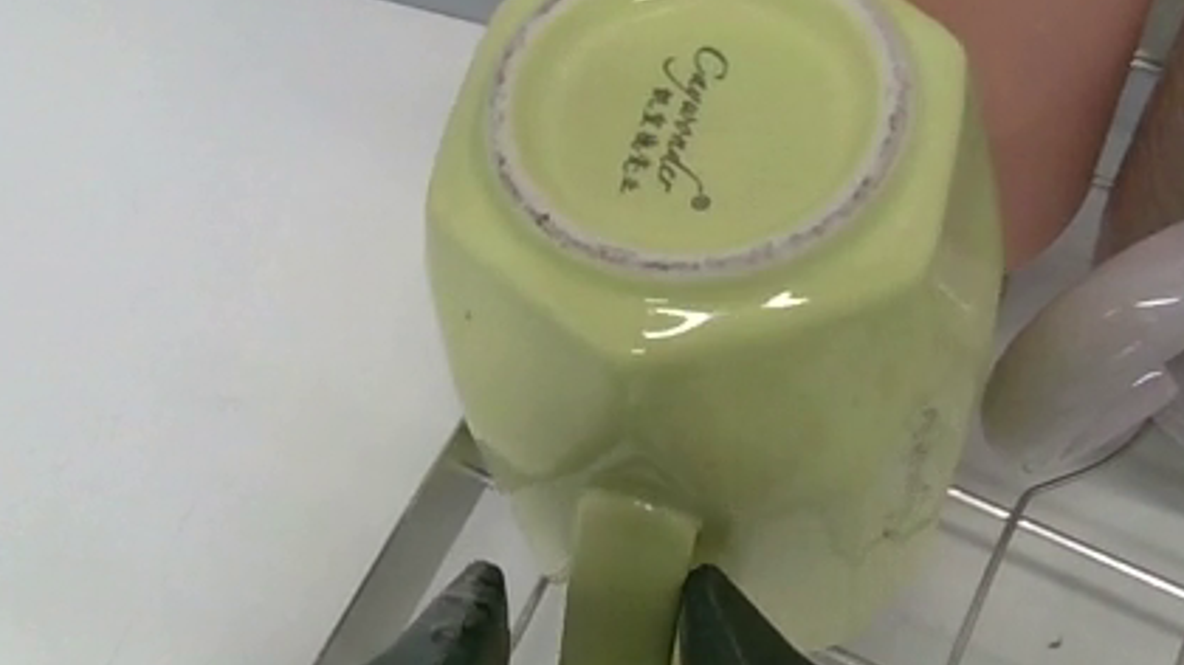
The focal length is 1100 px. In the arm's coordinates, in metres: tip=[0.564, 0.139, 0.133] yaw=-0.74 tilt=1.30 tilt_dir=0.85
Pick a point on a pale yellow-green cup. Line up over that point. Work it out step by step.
Pale yellow-green cup: pixel (717, 232)
Going straight down, the gripper lands at: (594, 588)
Offset right in the image ≈ 0.017 m
Offset up in the image ≈ 0.023 m
Image right, in the arm's axes = (cos(yaw), sin(yaw)) = (cos(-0.74), sin(-0.74)) = (0.738, -0.674)
Image up, in the arm's axes = (-sin(yaw), cos(yaw)) = (0.674, 0.738)
Move = offset right × image right + offset up × image up = 0.017 × (0.738, -0.674) + 0.023 × (0.674, 0.738) = (0.028, 0.006) m
Goal = tip + move = (0.564, 0.139) + (0.028, 0.006) = (0.592, 0.145) m
Distance to move = √(0.028² + 0.006²) = 0.029 m
Lined up before the move (within 0.02 m)? 0.029 ≥ 0.02, so no
